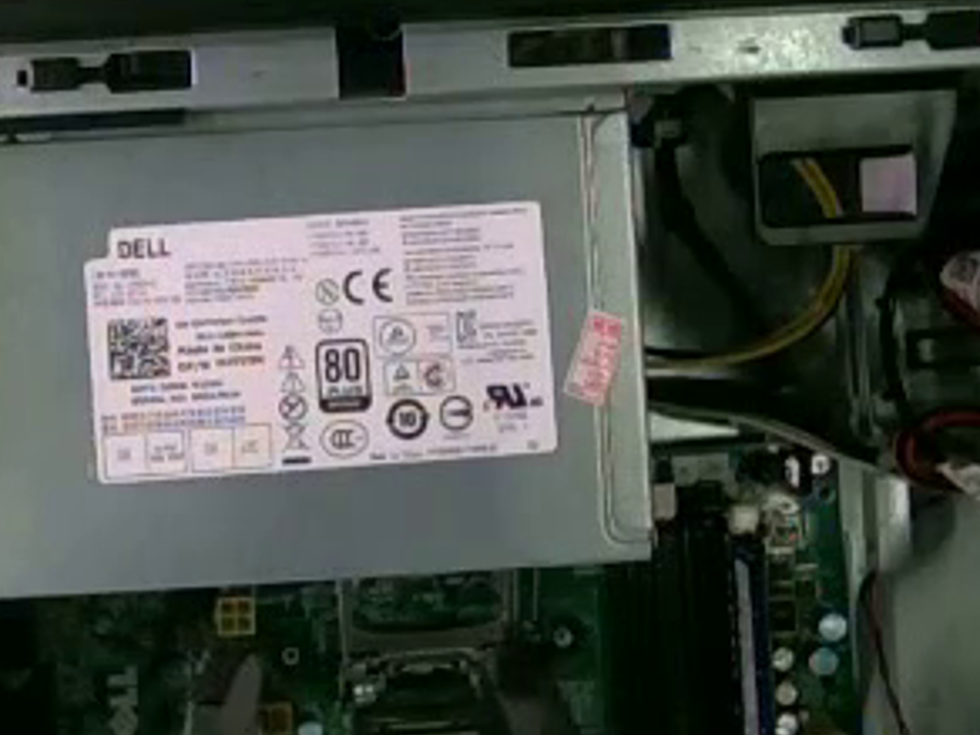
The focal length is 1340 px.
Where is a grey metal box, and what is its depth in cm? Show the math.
Position in the image: (11, 518)
Opposite edges: (234, 130), (261, 583)
Apparent size = √((261 − 234)² + (583 − 130)²) = 454 px
True size ≈ 7.6 cm
Distance = focal length × true size ÷ apparent size = 1340 × 7.6 ÷ 454 = 22.4 cm
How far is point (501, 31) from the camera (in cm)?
21.7
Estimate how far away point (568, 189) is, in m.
0.23
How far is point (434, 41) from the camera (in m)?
0.22
